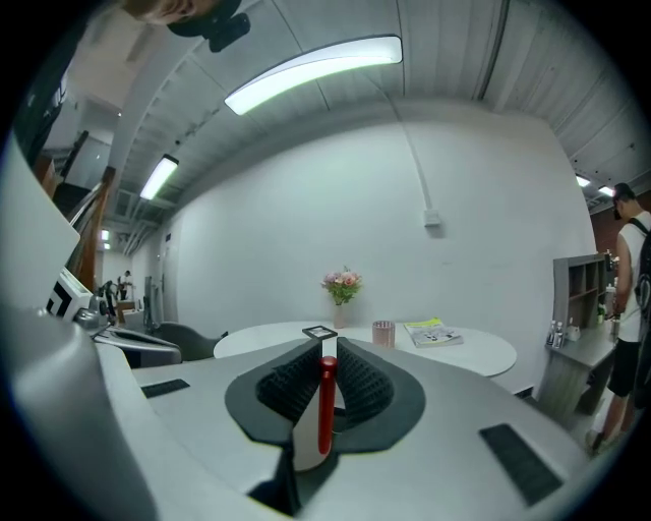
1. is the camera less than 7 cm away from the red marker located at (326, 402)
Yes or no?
No
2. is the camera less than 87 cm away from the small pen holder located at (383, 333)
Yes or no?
Yes
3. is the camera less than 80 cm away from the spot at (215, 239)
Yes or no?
No
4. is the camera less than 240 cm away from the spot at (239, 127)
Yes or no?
Yes
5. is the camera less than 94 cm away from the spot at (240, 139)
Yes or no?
No
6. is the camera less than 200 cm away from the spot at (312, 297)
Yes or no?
Yes
